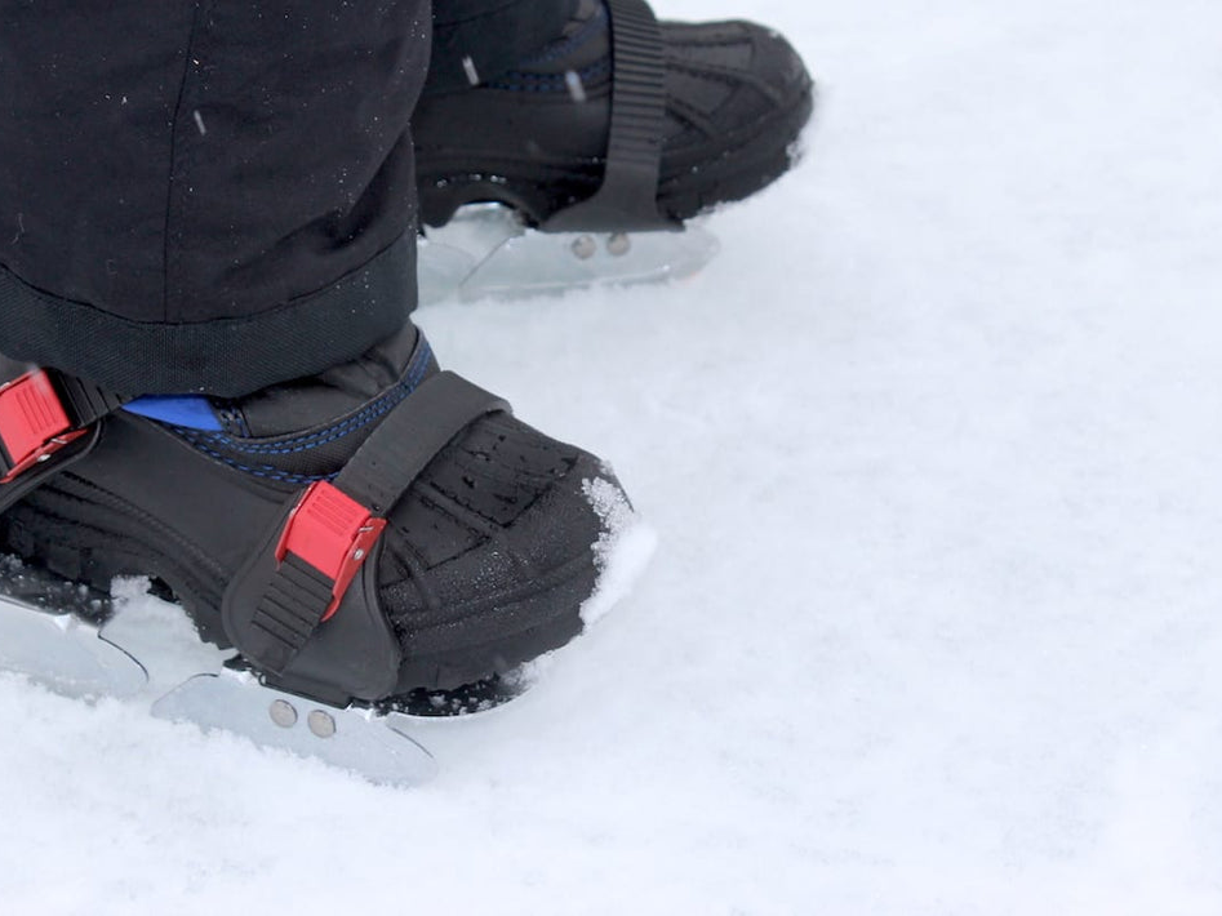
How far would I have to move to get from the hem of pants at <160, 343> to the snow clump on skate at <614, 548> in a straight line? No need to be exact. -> About 14 centimeters apart.
